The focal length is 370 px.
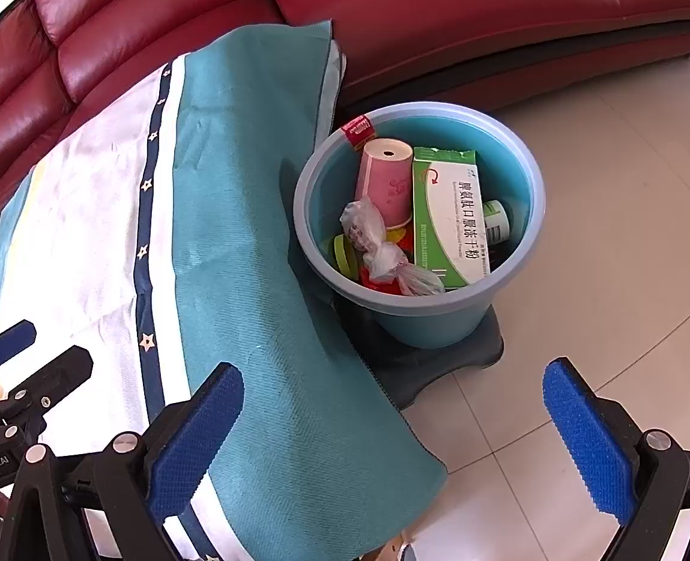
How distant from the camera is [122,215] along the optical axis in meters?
0.35

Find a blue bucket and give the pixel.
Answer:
[519, 235]

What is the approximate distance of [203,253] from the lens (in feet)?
0.93

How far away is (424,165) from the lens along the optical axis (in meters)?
0.37

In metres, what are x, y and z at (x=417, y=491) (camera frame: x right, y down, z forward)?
(0.054, 0.175, 0.264)

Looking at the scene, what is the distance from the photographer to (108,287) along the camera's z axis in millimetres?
307

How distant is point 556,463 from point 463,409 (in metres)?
0.21

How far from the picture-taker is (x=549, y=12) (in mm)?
499

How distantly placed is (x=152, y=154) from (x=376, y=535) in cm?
43.4

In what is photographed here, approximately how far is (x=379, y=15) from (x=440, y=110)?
12.78 inches

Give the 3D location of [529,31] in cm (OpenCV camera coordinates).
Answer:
(34.3, -48.4, 52.8)

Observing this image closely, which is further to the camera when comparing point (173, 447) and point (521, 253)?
point (521, 253)

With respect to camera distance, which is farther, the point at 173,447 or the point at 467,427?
the point at 467,427

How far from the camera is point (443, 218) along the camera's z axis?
0.34 m

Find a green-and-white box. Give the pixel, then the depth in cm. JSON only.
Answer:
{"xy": [450, 211], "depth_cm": 34.8}

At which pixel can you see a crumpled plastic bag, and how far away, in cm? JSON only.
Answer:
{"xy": [381, 250], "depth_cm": 34.5}

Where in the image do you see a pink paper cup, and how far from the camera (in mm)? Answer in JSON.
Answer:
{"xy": [384, 181], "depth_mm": 373}

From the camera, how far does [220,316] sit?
25.5cm

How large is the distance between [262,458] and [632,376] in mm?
683

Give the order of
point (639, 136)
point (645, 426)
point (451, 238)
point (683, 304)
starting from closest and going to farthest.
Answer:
1. point (451, 238)
2. point (645, 426)
3. point (683, 304)
4. point (639, 136)

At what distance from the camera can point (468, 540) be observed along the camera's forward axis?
516 mm
